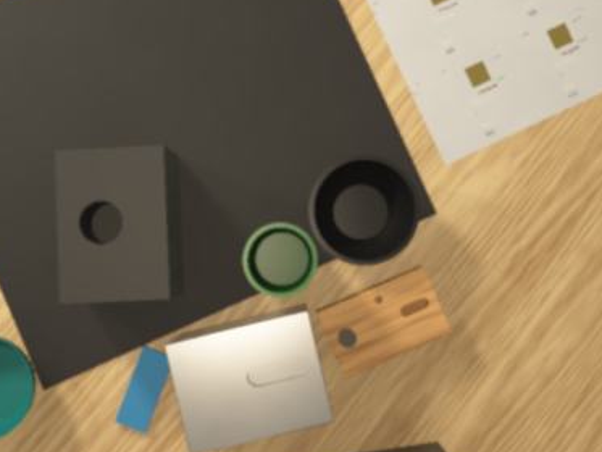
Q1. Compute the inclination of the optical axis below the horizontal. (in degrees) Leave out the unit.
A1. 88

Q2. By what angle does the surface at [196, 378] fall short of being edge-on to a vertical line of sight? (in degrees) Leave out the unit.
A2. 90

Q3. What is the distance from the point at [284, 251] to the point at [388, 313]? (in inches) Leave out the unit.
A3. 3.6

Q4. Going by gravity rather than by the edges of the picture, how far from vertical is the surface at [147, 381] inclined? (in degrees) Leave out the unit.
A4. 90

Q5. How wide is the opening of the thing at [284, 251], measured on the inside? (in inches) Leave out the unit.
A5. 1.8

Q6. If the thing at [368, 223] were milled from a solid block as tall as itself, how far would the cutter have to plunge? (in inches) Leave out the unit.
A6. 1.2

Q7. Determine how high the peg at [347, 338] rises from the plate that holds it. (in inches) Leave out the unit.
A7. 0.4

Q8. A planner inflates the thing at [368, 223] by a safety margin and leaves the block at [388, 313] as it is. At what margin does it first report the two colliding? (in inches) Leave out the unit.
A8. 0.7

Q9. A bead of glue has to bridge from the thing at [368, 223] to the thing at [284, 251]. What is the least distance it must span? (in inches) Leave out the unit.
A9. 0.2

